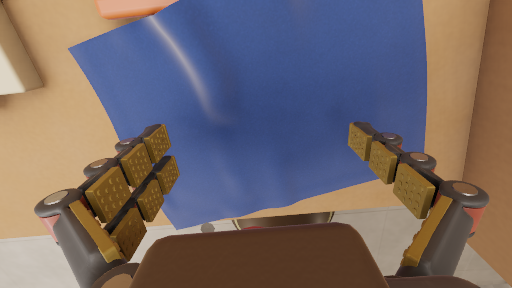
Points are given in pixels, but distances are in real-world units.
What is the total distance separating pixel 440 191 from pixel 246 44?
0.514ft

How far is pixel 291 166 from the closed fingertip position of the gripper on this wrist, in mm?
79

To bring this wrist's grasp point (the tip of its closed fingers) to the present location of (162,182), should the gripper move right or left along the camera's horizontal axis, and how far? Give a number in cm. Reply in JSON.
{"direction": "left", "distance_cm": 6.7}

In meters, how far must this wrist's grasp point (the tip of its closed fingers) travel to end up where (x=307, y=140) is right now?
0.073

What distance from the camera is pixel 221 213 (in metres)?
0.264

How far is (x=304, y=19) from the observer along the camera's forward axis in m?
0.172

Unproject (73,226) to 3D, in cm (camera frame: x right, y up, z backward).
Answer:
(-6.0, -2.7, -7.3)

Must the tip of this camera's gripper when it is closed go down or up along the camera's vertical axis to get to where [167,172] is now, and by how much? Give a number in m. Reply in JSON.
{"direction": "down", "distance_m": 0.022}

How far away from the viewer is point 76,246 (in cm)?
6.9

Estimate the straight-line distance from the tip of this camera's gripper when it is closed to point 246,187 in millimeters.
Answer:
92

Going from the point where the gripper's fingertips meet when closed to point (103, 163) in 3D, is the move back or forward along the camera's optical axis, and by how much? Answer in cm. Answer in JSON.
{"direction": "back", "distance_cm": 5.9}

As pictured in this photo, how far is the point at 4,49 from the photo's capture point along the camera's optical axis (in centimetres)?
16.7

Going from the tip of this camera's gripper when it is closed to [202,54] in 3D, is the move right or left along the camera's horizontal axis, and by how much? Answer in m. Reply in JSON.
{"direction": "left", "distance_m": 0.043}

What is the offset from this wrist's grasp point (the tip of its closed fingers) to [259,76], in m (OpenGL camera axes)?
(0.000, 0.057, -0.026)

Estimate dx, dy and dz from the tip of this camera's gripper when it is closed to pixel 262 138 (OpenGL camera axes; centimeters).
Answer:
(0.4, 0.4, -5.2)

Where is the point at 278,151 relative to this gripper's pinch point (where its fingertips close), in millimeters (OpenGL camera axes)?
(20, -9, -58)

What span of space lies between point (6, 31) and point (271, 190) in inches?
10.26

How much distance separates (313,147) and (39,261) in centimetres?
198.3

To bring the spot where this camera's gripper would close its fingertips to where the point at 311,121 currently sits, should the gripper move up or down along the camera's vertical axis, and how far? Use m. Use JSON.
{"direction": "up", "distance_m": 0.020}

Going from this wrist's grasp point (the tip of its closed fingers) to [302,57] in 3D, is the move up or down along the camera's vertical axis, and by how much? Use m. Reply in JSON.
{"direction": "up", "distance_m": 0.071}
